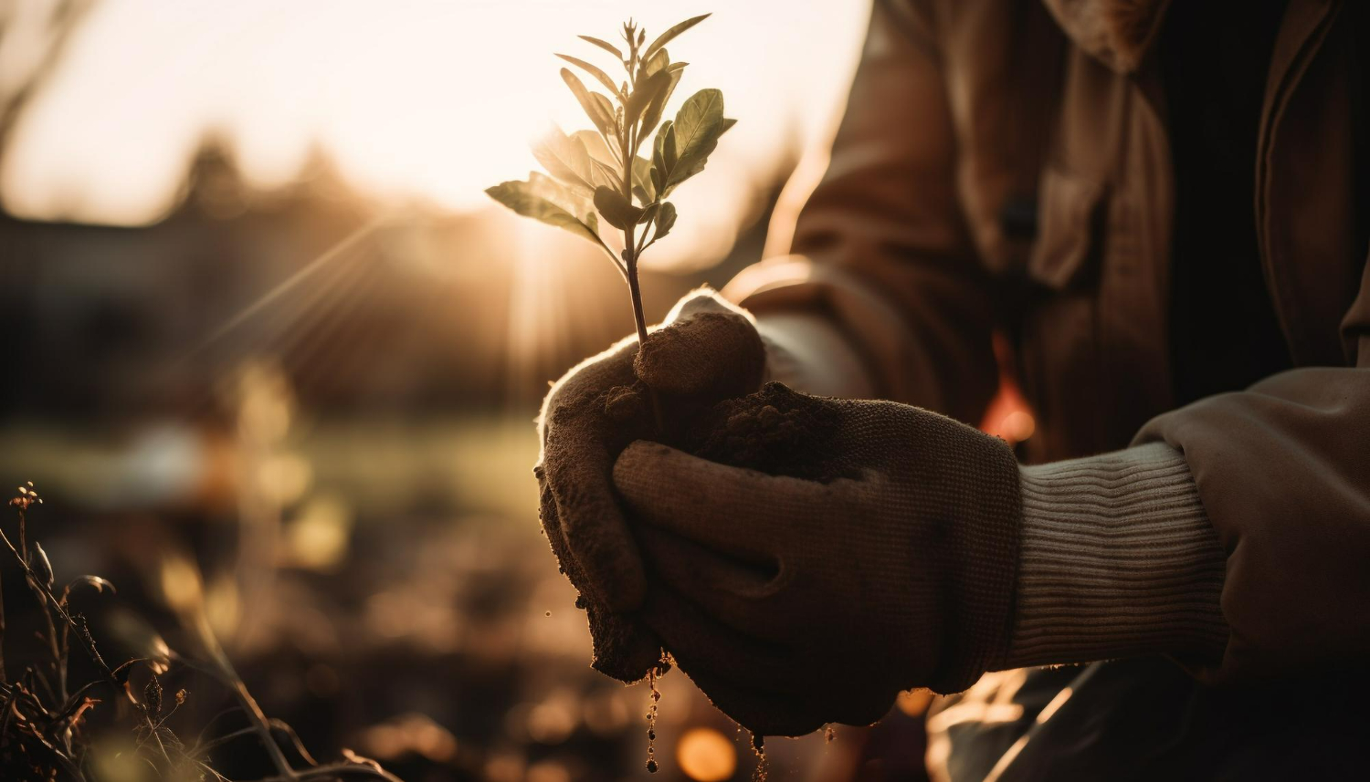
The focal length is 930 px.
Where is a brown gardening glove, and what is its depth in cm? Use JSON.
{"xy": [825, 554], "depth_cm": 34.1}
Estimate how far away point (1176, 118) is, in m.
0.534
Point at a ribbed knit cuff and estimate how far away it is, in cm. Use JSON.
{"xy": [1117, 563], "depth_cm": 38.7}
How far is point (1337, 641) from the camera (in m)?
0.357
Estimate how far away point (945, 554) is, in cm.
36.6
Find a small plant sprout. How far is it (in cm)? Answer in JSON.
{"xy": [614, 153], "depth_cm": 34.4}
